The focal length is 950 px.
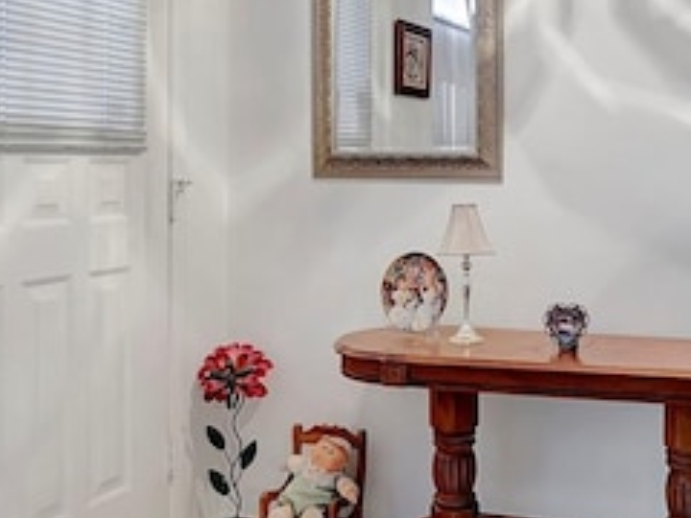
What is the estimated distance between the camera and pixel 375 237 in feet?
10.1

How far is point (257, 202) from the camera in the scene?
3247 millimetres

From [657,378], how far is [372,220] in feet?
3.76

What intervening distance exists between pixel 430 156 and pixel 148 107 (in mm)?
845

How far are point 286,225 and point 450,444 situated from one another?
3.09ft

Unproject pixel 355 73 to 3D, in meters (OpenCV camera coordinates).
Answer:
(0.04, -0.59, 3.03)

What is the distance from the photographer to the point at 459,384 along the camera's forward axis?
2.47 m

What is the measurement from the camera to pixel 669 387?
222 cm

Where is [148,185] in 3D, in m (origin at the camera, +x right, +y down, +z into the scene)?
(-0.56, -0.22, 2.96)

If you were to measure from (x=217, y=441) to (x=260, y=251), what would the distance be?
62 cm

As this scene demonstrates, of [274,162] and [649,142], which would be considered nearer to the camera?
[649,142]

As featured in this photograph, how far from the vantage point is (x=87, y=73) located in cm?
273

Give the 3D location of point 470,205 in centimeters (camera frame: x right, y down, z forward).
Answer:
(37, -15, 273)

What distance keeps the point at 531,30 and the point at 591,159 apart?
0.43m

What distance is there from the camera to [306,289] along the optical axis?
3.19 metres

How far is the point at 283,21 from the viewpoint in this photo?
10.4 feet

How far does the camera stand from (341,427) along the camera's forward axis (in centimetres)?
314

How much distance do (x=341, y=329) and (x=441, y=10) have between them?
3.49 feet

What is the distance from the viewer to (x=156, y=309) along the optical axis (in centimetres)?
303
